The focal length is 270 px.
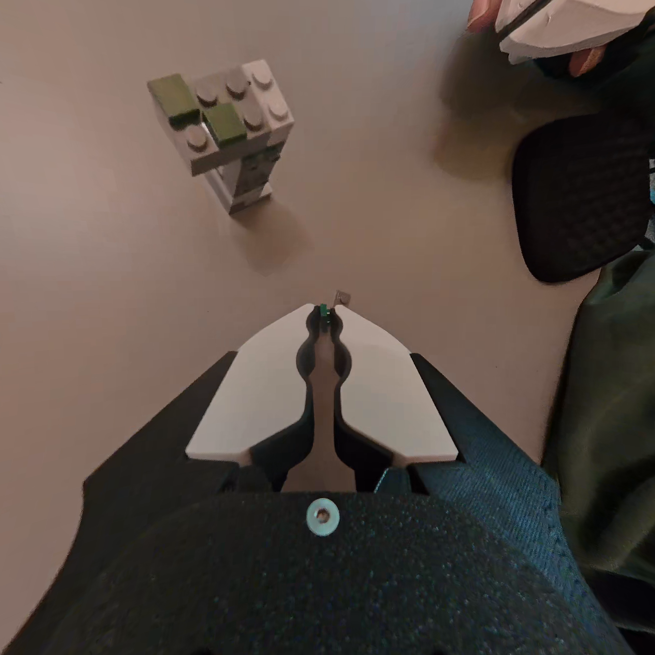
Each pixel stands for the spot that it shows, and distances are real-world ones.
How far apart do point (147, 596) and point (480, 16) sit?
0.778ft

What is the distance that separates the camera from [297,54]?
14.2 centimetres

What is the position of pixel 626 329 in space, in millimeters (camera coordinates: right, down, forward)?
(247, 2, 227)

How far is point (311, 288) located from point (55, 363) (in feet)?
0.38

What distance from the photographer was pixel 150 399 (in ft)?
0.42

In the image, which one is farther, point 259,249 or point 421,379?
point 259,249

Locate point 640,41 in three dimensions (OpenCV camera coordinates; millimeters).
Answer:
(151, -138, 133)

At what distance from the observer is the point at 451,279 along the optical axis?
0.647ft

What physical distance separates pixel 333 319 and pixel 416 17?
20.0 centimetres

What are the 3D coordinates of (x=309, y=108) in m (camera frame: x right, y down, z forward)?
(-0.010, -0.117, 0.147)

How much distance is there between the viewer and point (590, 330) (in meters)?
0.24

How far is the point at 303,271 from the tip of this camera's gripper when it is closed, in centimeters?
2.6

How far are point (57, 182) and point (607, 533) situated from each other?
16.43 inches

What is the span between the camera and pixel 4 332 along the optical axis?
0.345ft

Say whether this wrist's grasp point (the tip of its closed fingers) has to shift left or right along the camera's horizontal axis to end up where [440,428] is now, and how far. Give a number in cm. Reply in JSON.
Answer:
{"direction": "right", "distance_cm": 3.0}

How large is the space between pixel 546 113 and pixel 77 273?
1.120 ft

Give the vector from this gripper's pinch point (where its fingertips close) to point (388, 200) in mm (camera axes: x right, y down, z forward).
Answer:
(39, -70, 28)

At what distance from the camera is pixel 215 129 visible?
0.07 m

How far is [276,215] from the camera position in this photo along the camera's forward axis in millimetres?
144

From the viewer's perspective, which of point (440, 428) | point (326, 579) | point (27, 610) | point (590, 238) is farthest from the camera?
point (590, 238)

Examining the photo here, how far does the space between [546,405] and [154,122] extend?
35.1 centimetres

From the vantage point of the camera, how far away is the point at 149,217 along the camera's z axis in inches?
4.79

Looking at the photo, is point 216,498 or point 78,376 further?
point 78,376

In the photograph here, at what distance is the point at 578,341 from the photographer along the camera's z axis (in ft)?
0.82

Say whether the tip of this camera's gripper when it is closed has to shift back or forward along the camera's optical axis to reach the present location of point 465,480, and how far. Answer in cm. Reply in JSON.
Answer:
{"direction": "back", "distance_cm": 8.5}

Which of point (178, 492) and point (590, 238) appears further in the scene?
point (590, 238)

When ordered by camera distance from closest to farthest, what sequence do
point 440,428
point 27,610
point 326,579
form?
point 326,579
point 440,428
point 27,610
